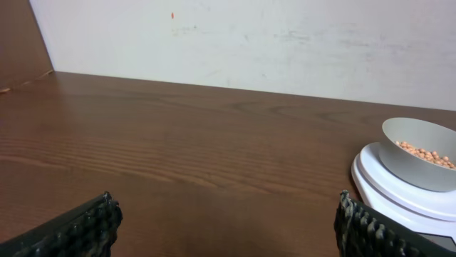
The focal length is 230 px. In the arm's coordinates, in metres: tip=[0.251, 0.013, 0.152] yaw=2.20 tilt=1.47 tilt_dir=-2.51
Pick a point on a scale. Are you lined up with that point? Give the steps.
Scale: at (420, 208)
Where the gripper would land if lowered straight down: below the picture
Offset right in the picture ≈ 0.236 m
Offset up in the picture ≈ 0.121 m
Picture right, in the arm's axes = (cos(yaw), sin(yaw)) = (cos(2.20), sin(2.20)) = (-0.589, 0.808)
Picture up, in the arm's axes = (-sin(yaw), cos(yaw)) = (-0.808, -0.589)
Move = offset right × picture right + offset up × picture up = 0.236 × (-0.589, 0.808) + 0.121 × (-0.808, -0.589) = (-0.237, 0.119) m
Goal = tip + move = (0.251, 0.013) + (-0.237, 0.119) = (0.014, 0.132) m
Distance to move = √((-0.237)² + 0.119²) = 0.265 m
Lined up (within 0.02 m)? 0.265 ≥ 0.02, so no
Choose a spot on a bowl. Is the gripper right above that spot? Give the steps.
Bowl: at (428, 135)
Where the gripper would land if lowered straight down: below the picture
Offset right in the picture ≈ 0.303 m
Offset up in the picture ≈ 0.224 m
Picture right, in the arm's axes = (cos(yaw), sin(yaw)) = (cos(2.20), sin(2.20)) = (-0.589, 0.808)
Picture up, in the arm's axes = (-sin(yaw), cos(yaw)) = (-0.808, -0.589)
Move = offset right × picture right + offset up × picture up = 0.303 × (-0.589, 0.808) + 0.224 × (-0.808, -0.589) = (-0.359, 0.113) m
Goal = tip + move = (0.251, 0.013) + (-0.359, 0.113) = (-0.108, 0.126) m
Distance to move = √((-0.359)² + 0.113²) = 0.376 m
Lined up (within 0.02 m)? 0.376 ≥ 0.02, so no
